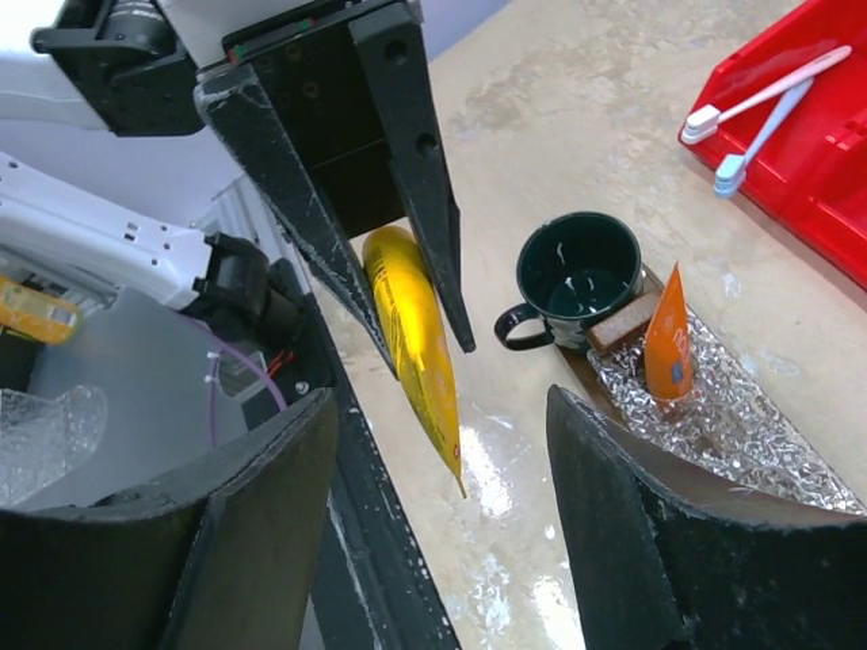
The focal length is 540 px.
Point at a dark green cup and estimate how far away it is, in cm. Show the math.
Pixel: (579, 263)
Opposite edges: (518, 268), (625, 305)
Apparent size = √((625 - 518)² + (305 - 268)²) = 113 px
Actual size ≈ 8.5 cm
Depth = focal length × actual size / apparent size = 540 × 8.5 / 113 = 40.6 cm
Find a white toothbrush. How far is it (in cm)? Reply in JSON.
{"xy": [702, 122], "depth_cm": 43.8}
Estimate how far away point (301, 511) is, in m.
0.108
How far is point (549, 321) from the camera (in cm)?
38.5
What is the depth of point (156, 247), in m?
0.455
